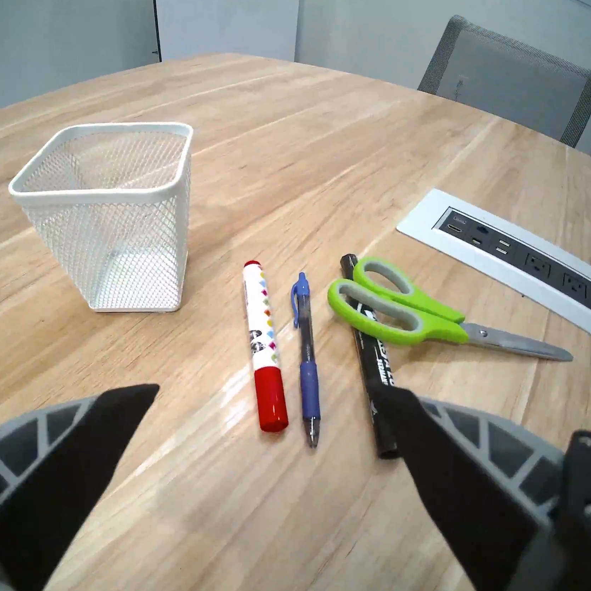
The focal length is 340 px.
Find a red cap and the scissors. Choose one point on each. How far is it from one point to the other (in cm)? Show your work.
Red cap: pixel (267, 378), depth ≈ 20.7 cm
Scissors: pixel (428, 319), depth ≈ 23.4 cm
Gap across the image ≈ 11.7 cm
Depth gap = 23.4 - 20.7 = 2.7 cm
Straight-line distance = √(gap across the image² + depth gap²) = √(11.7² + 2.7²) = 12.0 cm
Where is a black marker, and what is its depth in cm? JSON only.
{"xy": [372, 353], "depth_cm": 22.4}
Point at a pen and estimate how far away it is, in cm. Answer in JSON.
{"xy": [299, 292], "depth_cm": 26.7}
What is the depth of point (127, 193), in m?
0.17
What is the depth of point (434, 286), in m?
0.29
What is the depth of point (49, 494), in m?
0.06
